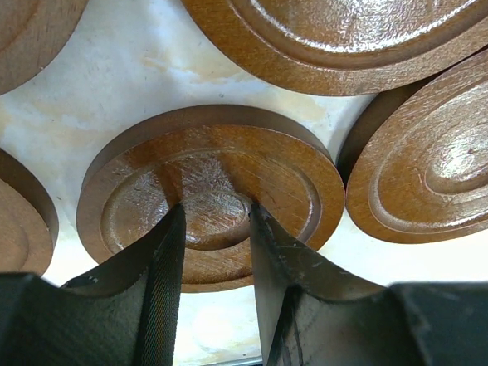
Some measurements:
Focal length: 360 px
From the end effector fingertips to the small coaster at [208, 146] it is 3.8 centimeters.
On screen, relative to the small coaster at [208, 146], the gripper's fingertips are lower.
